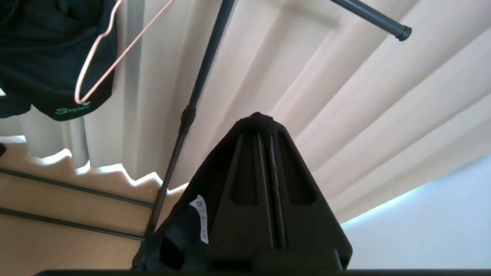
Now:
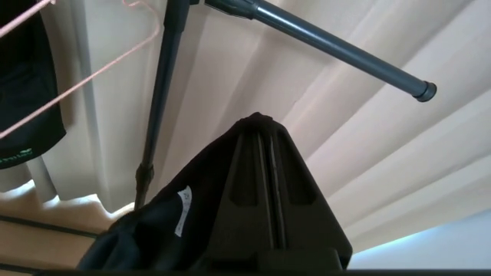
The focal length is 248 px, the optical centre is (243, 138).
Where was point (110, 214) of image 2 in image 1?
[135, 181]
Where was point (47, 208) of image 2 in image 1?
[80, 174]
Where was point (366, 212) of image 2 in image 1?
[364, 172]
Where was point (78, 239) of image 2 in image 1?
[108, 201]
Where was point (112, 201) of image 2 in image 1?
[137, 168]
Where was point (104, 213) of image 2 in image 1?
[129, 181]
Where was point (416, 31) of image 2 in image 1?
out of view
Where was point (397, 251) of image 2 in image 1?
[392, 210]
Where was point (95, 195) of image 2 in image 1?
[121, 164]
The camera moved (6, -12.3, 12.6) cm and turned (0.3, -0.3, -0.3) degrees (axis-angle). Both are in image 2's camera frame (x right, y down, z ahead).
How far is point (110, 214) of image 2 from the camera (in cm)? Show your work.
Same point in image 1: (135, 181)
Lens distortion: small
With the camera's turn undone = (135, 181) rotated by (-0.3, 0.3, 0.3) degrees = (136, 182)
Parallax in y = 182 − 214 = -32 px
Pixels from centre = 182 − 138 = 44 px
Depth = (focal length × move down − pixels from centre × move ahead) / parallax = (248 × (-12.3) − 44 × 12.6) / (-32) = (-3050.4 − 554.4) / (-32) = -3604.8 / (-32) = 112.7 cm
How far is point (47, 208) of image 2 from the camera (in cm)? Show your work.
Same point in image 1: (80, 174)
Lens distortion: small
With the camera's turn undone = (80, 174) rotated by (-0.3, 0.3, 0.3) degrees = (82, 174)
Parallax in x = 82 − 47 = 35 px
Pixels from centre = 82 − 243 = -161 px
Depth = (focal length × move right − pixels from centre × move ahead) / parallax = (248 × 6 − (-161) × 12.6) / 35 = (1488 − (-2028.6)) / 35 = 3516.6 / 35 = 100.5 cm
